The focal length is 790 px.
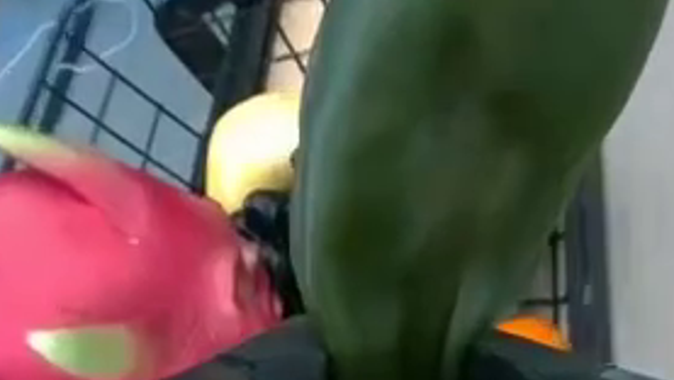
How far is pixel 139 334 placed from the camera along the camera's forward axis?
249 mm

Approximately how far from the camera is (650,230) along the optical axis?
34.4cm

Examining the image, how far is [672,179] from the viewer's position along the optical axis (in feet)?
1.159

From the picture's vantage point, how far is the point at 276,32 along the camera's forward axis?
0.547m

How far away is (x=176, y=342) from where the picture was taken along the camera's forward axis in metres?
0.257

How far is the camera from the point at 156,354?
0.829 feet

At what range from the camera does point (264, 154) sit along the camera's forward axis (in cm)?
37.3

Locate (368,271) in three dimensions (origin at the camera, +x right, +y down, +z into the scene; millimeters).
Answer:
(4, 9, 91)

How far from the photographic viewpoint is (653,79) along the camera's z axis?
386 mm

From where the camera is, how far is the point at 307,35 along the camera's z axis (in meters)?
0.543
